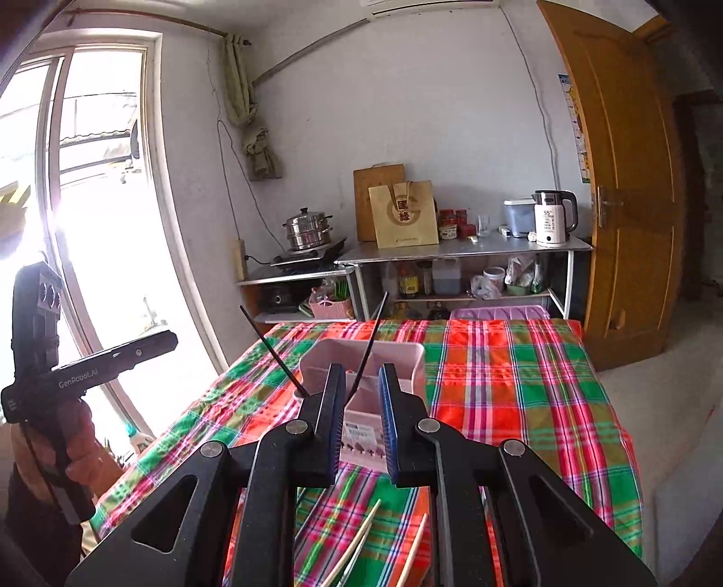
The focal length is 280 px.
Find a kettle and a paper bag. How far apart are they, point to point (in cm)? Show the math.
Kettle: at (553, 231), depth ≈ 92.2 cm
Paper bag: at (405, 219), depth ≈ 130.6 cm
Gap in the image plane ≈ 59.2 cm
Depth gap = 130.6 - 92.2 = 38.4 cm
Straight-line distance = √(gap in the image plane² + depth gap²) = √(59.2² + 38.4²) = 70.6 cm
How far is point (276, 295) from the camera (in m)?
1.64
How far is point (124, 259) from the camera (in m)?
1.15
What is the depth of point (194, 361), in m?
1.46
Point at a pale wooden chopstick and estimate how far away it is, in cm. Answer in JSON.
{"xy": [418, 538], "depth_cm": 20.6}
